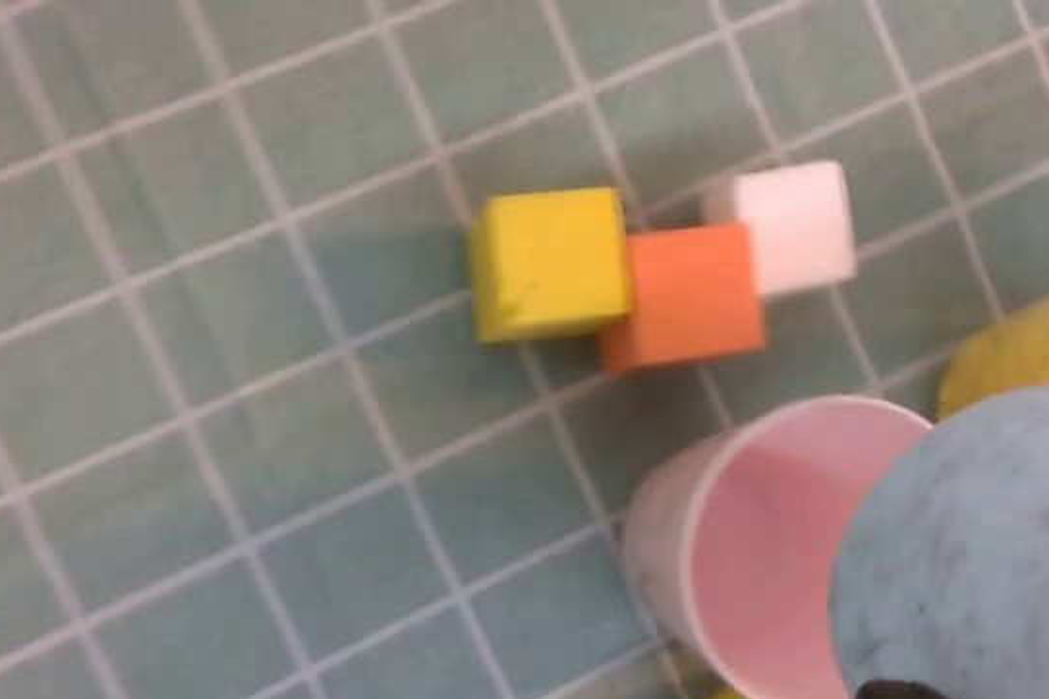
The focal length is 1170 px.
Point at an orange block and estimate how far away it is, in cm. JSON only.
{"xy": [698, 309], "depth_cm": 30.9}
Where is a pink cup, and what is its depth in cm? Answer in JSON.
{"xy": [737, 526], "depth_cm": 33.6}
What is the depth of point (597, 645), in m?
0.344
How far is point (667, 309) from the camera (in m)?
0.308
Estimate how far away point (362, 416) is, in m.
0.335
